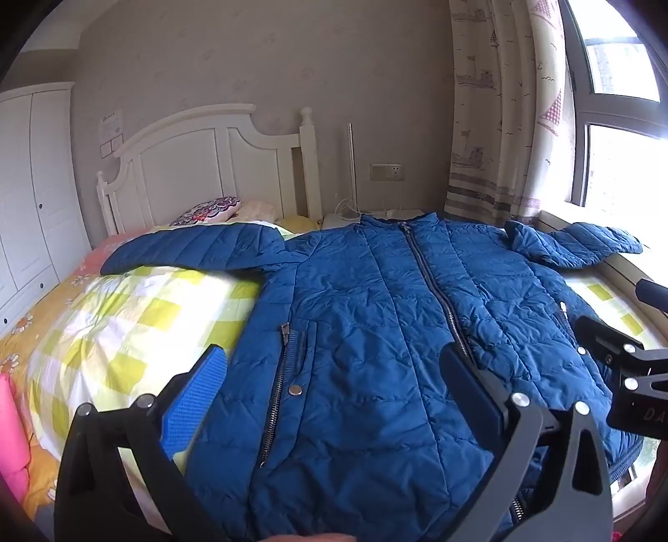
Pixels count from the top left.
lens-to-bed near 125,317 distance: 27.9 centimetres
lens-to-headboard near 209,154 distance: 112.9 centimetres
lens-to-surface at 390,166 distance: 121.3 centimetres
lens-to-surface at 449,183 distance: 101.1 centimetres
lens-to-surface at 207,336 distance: 31.6 centimetres
